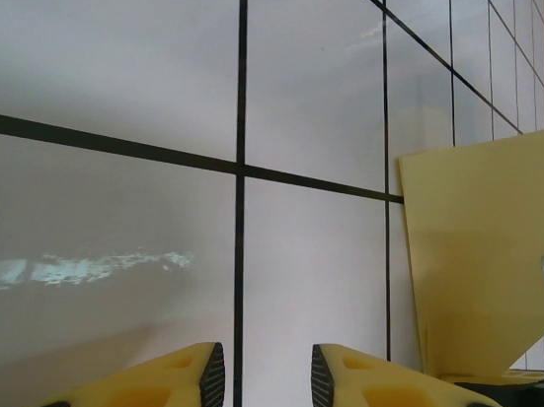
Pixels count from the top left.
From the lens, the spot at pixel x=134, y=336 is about 10 cm away.
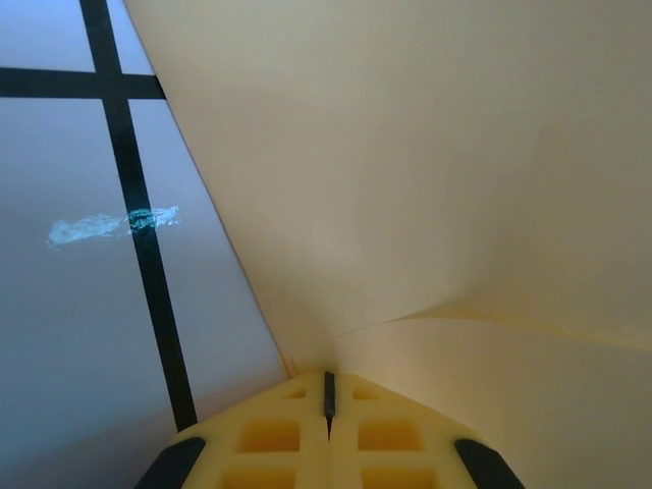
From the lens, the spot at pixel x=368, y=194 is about 8 cm away.
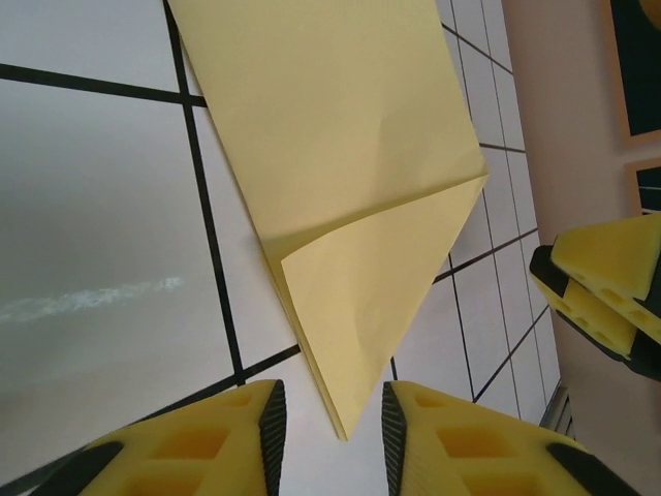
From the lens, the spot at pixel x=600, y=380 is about 54 cm away.
